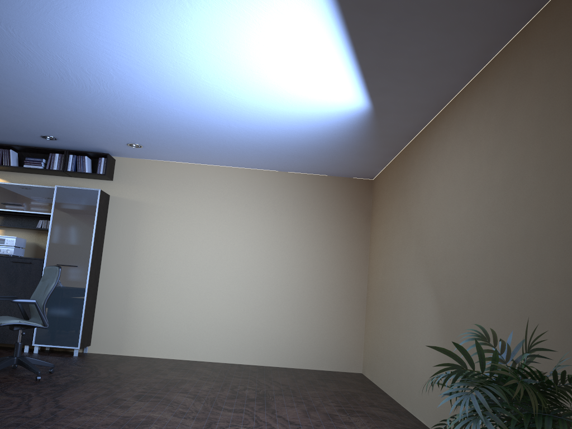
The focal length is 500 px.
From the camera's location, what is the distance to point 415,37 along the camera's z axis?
361 cm

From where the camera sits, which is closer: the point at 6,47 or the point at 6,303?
the point at 6,47

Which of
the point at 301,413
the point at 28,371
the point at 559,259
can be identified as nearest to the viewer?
the point at 559,259

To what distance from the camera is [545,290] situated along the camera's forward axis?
9.34 ft

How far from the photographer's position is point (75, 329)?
6984 millimetres

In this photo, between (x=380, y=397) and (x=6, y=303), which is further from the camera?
(x=6, y=303)

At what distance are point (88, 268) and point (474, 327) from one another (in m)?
5.42

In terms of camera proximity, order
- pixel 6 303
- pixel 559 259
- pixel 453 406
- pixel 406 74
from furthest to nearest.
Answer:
pixel 6 303
pixel 406 74
pixel 559 259
pixel 453 406

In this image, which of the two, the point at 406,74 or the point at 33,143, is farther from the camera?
the point at 33,143

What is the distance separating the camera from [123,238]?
7635mm

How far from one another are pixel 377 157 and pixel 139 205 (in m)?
3.72

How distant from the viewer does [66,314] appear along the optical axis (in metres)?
7.00

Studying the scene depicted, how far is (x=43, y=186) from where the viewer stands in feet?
24.1

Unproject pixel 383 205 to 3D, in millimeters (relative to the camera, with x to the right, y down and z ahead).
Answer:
(1392, -318, 7072)

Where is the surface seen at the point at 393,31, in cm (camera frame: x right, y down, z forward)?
(77, -141, 355)

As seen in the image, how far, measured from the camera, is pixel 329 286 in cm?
769

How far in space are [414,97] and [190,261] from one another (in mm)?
4370

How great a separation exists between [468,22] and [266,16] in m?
1.39

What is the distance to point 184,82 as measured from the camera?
186 inches

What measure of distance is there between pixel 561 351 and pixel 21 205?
7171 mm

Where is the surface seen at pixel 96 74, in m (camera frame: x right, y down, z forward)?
(-1.81, -1.46, 4.72)

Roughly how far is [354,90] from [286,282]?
3784 millimetres

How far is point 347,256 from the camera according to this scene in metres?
7.77
